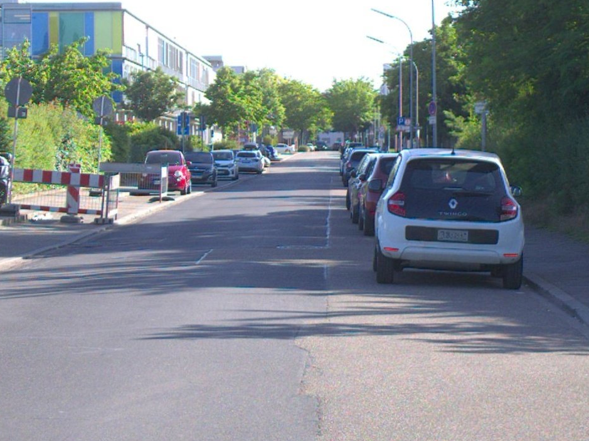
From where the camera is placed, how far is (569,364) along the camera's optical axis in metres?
16.2

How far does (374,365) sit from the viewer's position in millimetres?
15394

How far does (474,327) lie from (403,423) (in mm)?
7295

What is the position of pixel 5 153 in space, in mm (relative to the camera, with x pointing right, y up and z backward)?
(-7025, 1620, -52121)

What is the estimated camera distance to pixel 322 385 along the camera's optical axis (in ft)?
46.1

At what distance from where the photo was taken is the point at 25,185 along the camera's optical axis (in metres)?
50.8

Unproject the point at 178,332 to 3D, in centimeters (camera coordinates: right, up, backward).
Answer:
(-94, -91, -1743)

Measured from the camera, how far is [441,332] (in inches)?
735

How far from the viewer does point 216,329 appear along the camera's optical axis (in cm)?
1784

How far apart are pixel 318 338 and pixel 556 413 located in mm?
4896

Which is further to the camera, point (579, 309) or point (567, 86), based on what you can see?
point (567, 86)

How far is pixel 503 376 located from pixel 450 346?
7.19ft

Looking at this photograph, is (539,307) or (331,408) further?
(539,307)

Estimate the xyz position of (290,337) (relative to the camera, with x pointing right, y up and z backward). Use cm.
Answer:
(-4, -94, -1738)

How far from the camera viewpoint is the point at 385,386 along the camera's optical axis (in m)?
13.9

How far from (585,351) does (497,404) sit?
14.7ft

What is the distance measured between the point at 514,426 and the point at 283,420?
1292mm

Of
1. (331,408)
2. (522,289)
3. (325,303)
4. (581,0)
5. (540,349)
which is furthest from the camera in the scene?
(581,0)

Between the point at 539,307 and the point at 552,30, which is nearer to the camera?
the point at 539,307

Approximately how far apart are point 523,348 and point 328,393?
420 cm

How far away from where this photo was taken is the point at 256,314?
20.0m

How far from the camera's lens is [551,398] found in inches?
535

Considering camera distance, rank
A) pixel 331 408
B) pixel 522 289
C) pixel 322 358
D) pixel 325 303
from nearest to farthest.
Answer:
pixel 331 408
pixel 322 358
pixel 325 303
pixel 522 289
